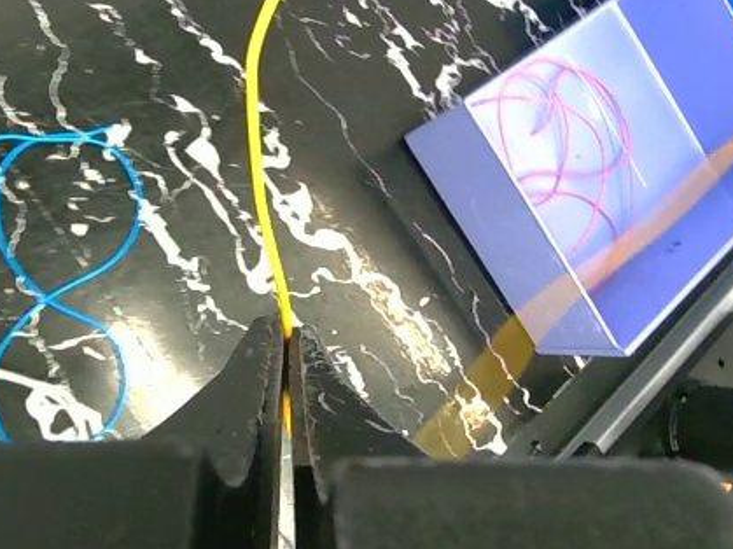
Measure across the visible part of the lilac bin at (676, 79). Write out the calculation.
Actual span ~ 18.8 cm
Opposite edges: (546, 45), (704, 276)
Apparent span = sqrt((704 - 546)**2 + (276 - 45)**2) = 280 px
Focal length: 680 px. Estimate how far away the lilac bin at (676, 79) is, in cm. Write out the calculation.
Depth = focal length * actual span / apparent span = 680 * 18.8 / 280 = 45.7 cm
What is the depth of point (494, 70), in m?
0.460
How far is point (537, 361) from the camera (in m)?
0.442
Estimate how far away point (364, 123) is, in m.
0.421
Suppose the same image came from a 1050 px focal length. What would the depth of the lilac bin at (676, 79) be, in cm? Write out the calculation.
Depth = focal length * actual span / apparent span = 1050 * 18.8 / 280 = 70.5 cm
